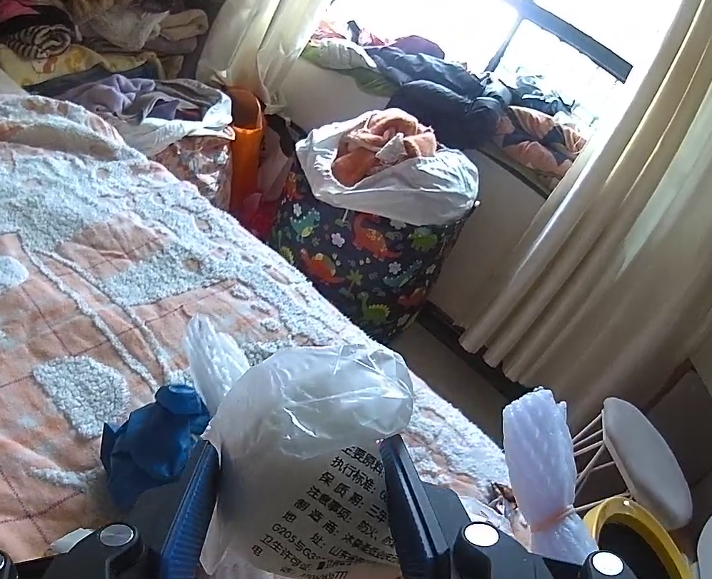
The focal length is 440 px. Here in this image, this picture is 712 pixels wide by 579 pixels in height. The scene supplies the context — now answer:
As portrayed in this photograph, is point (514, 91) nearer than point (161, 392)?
No

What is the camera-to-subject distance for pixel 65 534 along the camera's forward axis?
13.7 cm

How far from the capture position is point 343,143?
1147 millimetres

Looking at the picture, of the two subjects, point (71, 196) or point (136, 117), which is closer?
point (71, 196)

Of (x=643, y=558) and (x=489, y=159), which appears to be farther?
(x=489, y=159)

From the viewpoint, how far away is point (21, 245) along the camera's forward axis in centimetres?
26.8

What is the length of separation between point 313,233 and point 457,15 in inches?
63.41

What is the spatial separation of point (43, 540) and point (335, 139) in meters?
1.150

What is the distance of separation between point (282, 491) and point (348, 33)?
2049 mm

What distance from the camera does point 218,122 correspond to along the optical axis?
1271 mm

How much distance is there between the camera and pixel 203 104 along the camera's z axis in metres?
1.246

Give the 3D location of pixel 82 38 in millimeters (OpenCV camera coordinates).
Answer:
(-876, -909, 1113)

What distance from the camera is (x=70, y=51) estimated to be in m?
1.074

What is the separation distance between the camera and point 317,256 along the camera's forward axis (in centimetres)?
121.7

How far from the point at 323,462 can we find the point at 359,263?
3.526 feet

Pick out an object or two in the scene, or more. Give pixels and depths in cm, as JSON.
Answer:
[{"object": "white printed plastic bag", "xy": [316, 415], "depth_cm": 10.4}]

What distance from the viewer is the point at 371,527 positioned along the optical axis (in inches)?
4.02

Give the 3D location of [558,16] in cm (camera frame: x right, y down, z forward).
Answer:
(103.9, -137.0, 170.3)
